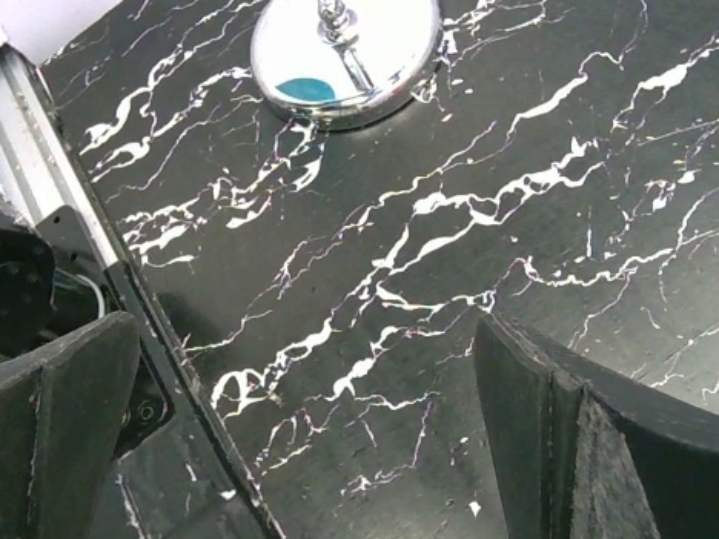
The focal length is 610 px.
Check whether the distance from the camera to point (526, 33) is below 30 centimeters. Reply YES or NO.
NO
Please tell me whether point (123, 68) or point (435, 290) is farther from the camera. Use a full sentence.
Looking at point (123, 68) and point (435, 290), the one further back is point (123, 68).
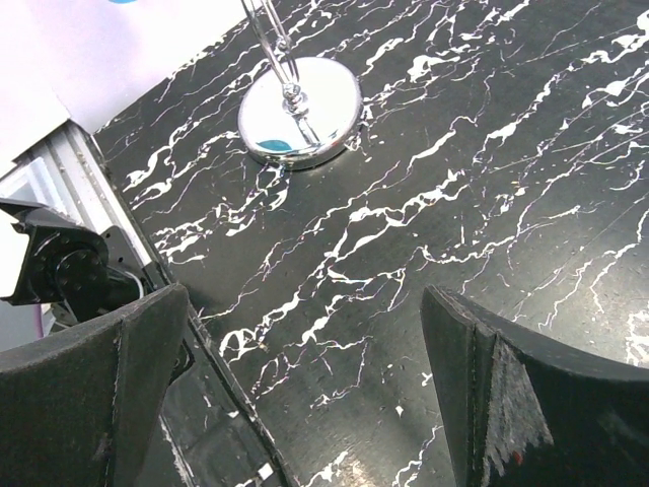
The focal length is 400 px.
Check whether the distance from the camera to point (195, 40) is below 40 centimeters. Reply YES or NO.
NO
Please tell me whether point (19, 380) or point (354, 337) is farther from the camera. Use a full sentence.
Looking at point (19, 380) and point (354, 337), the one further back is point (354, 337).
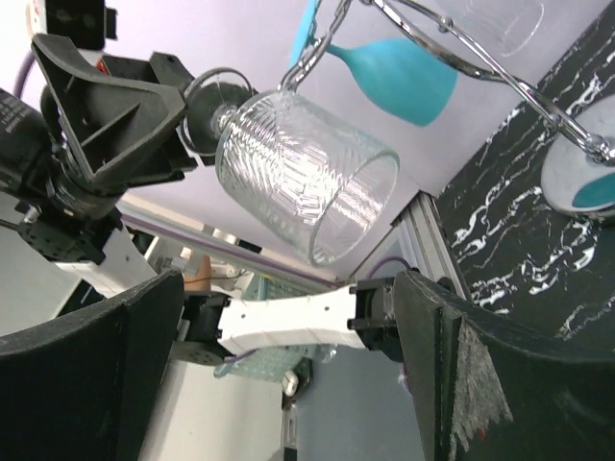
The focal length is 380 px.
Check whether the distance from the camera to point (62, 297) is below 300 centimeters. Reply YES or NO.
YES
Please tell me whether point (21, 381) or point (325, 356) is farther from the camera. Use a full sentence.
Looking at point (21, 381) and point (325, 356), the one further back is point (325, 356).
